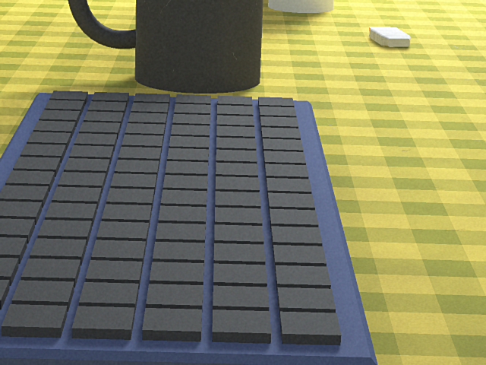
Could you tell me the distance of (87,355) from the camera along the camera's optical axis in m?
0.370

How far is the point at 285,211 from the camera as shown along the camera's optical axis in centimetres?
48.2

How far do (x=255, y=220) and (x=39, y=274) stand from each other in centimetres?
8.7

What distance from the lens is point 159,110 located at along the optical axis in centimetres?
61.6

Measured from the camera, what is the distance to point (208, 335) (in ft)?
1.255

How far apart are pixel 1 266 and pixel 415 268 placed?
14.6 cm

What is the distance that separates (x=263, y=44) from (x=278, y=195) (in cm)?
37.1

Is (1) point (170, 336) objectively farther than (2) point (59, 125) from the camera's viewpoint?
No

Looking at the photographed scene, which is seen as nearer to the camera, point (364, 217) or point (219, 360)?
point (219, 360)

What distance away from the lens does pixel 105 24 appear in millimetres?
906

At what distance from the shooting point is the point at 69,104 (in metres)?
0.621

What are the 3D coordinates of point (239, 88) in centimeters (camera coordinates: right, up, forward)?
(-0.2, 4.9, 73.4)

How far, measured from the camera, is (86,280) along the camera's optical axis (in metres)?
0.413

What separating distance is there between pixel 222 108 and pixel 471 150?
0.115 metres

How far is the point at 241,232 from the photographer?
459mm

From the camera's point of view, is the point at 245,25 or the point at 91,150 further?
the point at 245,25

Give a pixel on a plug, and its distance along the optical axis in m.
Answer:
(389,36), 0.862 m

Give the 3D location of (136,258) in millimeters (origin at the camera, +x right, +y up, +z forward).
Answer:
(-33, -24, 432)
